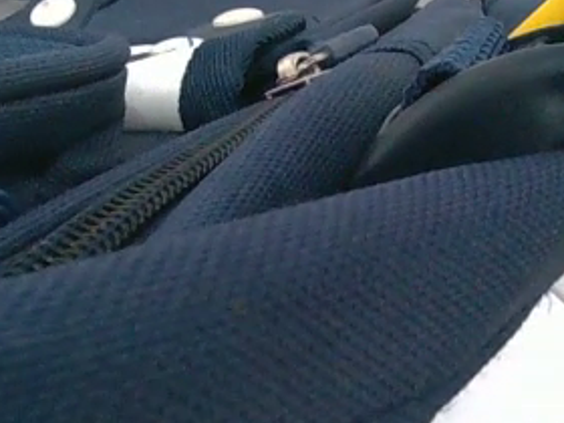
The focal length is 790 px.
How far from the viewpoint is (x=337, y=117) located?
0.089 metres

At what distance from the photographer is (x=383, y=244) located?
0.066 meters

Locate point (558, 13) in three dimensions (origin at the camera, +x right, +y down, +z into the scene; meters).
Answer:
(0.042, -0.030, 0.120)

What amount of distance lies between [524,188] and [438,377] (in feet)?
0.071

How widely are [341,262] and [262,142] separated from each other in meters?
0.026

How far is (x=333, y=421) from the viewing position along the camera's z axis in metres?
0.060

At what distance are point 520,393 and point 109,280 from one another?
14.45 inches

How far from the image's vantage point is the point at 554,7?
0.120 m

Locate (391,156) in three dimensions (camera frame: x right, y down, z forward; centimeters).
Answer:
(1.2, -0.6, 8.6)

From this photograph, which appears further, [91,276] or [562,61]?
[562,61]

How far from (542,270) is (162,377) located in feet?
0.132

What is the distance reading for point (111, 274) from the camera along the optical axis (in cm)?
5.7

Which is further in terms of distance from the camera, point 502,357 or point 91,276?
point 502,357

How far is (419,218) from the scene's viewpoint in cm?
6.9

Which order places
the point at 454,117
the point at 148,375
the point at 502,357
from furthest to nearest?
the point at 502,357 → the point at 454,117 → the point at 148,375

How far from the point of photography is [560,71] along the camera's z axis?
8.6 cm

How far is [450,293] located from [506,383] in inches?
13.66

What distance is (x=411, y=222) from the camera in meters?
0.068

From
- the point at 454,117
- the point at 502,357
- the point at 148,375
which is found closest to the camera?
the point at 148,375

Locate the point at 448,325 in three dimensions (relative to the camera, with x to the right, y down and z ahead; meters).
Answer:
(0.014, 0.010, 0.066)

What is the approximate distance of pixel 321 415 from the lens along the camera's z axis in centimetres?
6.0
